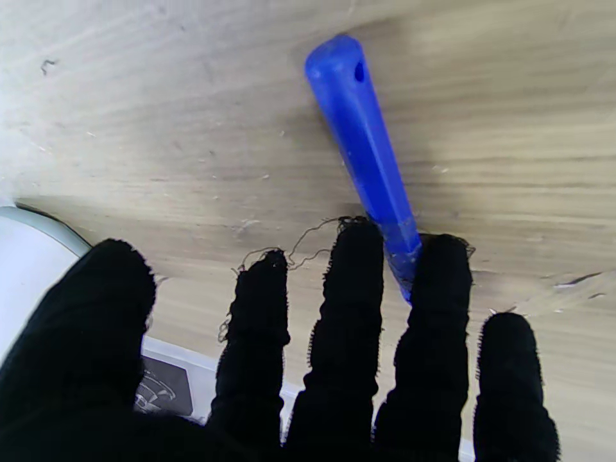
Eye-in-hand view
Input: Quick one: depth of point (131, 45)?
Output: 0.112 m
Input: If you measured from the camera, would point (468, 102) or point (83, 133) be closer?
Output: Point (468, 102)
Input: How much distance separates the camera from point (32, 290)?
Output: 0.275 m
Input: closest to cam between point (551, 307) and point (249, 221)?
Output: Point (551, 307)
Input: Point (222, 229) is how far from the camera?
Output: 0.190 m
